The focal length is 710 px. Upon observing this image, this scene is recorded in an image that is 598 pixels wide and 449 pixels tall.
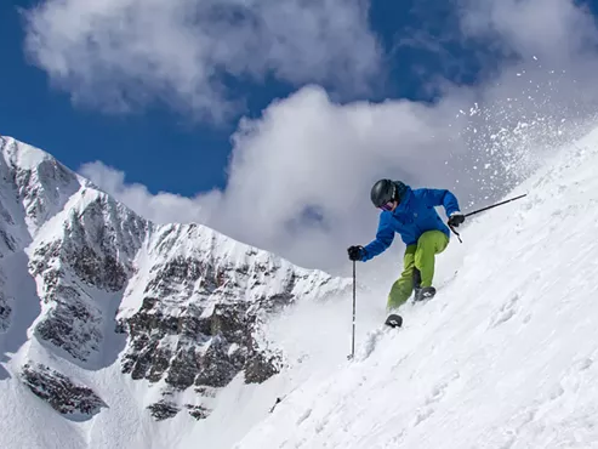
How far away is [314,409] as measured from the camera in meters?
9.50

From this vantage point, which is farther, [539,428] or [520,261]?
[520,261]

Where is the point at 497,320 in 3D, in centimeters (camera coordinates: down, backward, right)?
(95, -702, 195)

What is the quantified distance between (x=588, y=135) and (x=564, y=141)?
5259 mm

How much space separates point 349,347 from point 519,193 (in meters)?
4.94

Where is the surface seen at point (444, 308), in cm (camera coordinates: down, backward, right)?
(110, -933, 190)

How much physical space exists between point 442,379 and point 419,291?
4944mm

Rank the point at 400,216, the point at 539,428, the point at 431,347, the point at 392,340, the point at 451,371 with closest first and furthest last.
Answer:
the point at 539,428, the point at 451,371, the point at 431,347, the point at 392,340, the point at 400,216

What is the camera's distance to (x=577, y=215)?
28.6ft

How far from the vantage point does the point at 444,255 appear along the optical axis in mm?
15989

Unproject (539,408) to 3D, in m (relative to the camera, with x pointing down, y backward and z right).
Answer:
(1.24, -4.83, 1.62)

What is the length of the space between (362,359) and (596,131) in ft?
27.6

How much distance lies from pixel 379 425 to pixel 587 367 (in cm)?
272

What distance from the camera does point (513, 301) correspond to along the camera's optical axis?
23.7ft

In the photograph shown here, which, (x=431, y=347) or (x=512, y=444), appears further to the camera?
(x=431, y=347)

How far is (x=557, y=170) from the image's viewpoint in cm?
1291

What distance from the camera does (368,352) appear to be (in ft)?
34.1

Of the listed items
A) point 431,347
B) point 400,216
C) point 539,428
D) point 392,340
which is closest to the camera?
point 539,428

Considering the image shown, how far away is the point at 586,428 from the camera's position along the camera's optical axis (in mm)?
4245

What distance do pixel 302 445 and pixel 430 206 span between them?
5.42m

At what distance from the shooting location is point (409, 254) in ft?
41.1

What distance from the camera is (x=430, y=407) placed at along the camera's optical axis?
6.36m

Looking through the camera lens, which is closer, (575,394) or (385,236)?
(575,394)
